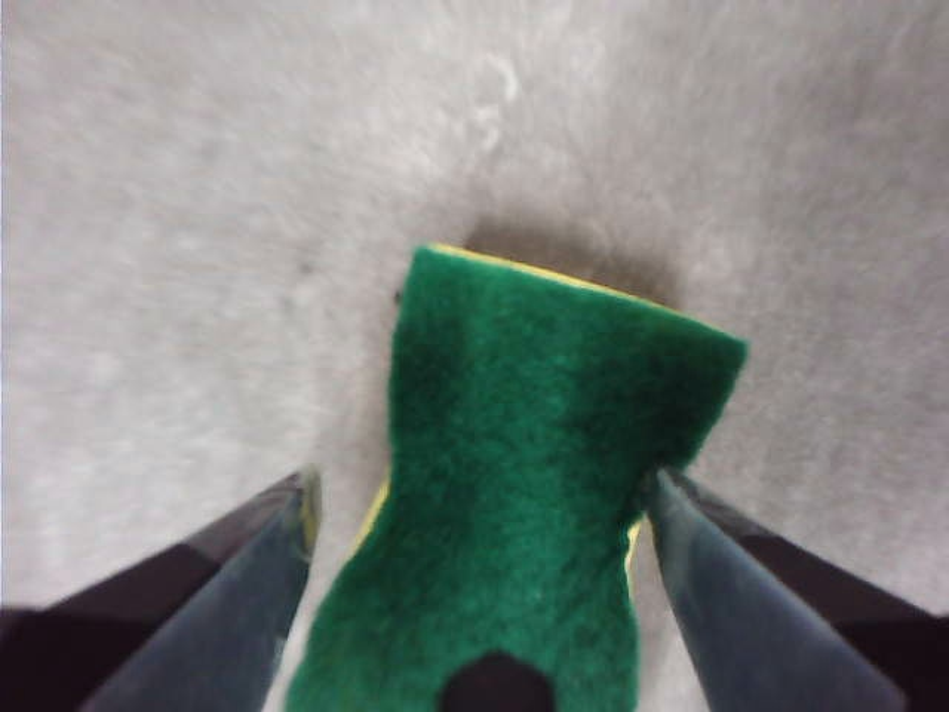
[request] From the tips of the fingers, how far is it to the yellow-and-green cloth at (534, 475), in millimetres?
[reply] It's 17 millimetres.
